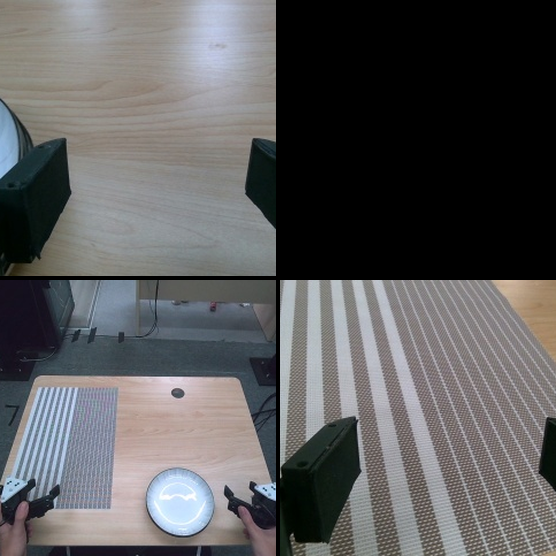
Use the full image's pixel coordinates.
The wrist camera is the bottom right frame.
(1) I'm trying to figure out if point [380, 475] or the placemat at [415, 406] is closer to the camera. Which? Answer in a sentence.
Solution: Of point [380, 475] and the placemat at [415, 406], the shallower in depth is point [380, 475].
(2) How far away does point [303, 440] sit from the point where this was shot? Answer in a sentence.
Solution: Point [303, 440] appears at a camera distance of 0.158 m.
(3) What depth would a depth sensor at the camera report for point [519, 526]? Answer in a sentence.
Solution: The depth at point [519, 526] is 0.144 m.
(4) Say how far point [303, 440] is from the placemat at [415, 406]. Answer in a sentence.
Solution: The actual distance between point [303, 440] and the placemat at [415, 406] is close to 0.078 m.
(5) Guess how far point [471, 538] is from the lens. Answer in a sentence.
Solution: From the lens, point [471, 538] is about 0.137 m away.
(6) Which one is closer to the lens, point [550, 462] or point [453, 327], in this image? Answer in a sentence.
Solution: Comparing how far point [550, 462] and point [453, 327] are from the camera, the nearer is point [550, 462].
